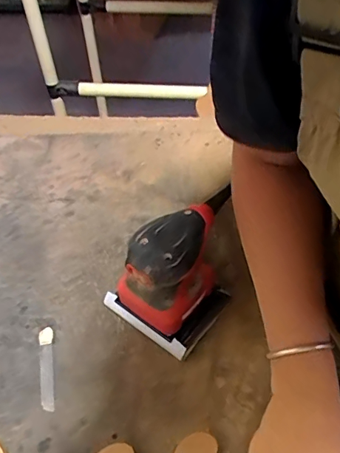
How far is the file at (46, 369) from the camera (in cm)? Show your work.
Opposite edges: (46, 327), (47, 412)
Real span ≈ 10.0 cm
Span in the image = sqrt((47 - 46)^2 + (412 - 327)^2) = 85 px
Focal length ≈ 440 px
Distance from the camera = focal length * real span / span in the image = 440 * 10.0 / 85 = 51.8 cm
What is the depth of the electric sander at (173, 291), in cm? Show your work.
Opposite edges: (210, 206), (126, 322)
Real span ≈ 16.8 cm
Span in the image = sqrt((210 - 126)^2 + (322 - 206)^2) = 143 px
Distance from the camera = focal length * real span / span in the image = 440 * 16.8 / 143 = 51.7 cm
